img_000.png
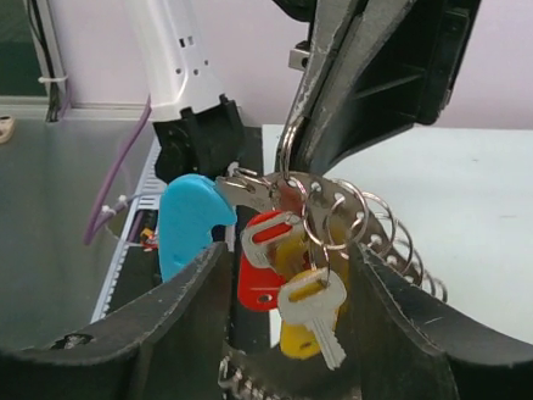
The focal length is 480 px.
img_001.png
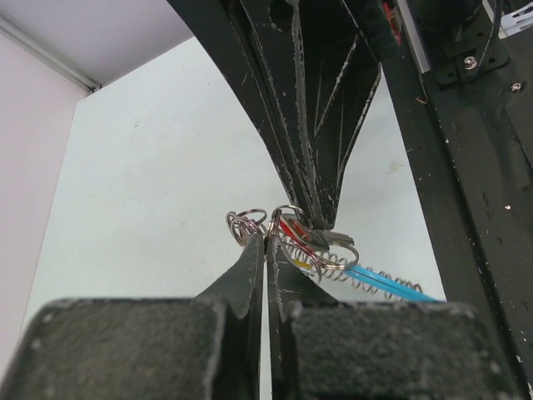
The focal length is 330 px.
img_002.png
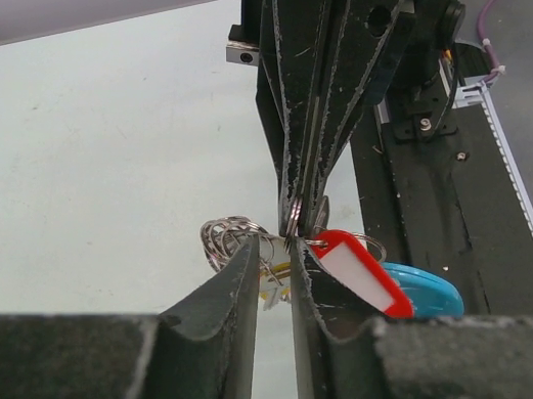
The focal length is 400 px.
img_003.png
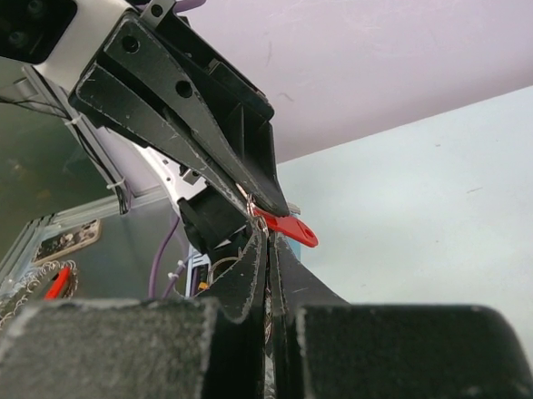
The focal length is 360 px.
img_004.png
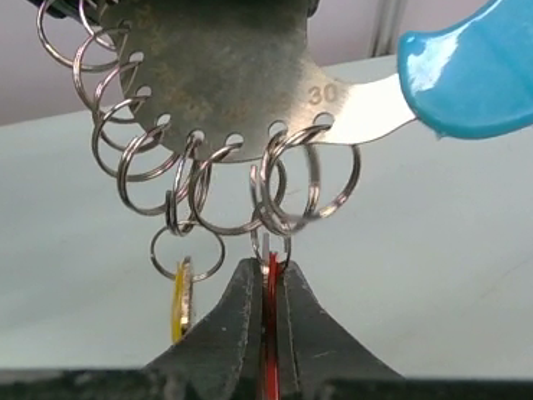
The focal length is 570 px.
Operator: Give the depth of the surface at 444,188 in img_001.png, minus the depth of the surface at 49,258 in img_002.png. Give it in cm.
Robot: -14.7 cm
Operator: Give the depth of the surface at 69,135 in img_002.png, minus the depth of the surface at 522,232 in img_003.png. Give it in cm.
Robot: 11.9 cm
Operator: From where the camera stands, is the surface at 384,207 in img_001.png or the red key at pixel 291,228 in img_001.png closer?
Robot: the red key at pixel 291,228 in img_001.png
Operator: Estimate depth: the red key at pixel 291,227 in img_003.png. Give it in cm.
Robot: 17.6 cm
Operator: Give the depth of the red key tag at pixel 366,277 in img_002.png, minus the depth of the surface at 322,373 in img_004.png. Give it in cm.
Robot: 6.0 cm
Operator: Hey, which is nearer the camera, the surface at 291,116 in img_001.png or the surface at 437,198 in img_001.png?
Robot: the surface at 291,116 in img_001.png
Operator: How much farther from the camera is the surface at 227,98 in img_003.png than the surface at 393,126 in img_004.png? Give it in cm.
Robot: 9.7 cm
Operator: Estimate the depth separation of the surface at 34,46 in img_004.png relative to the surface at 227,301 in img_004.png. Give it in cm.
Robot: 52.9 cm
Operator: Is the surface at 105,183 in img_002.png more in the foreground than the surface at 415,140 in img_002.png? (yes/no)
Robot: no
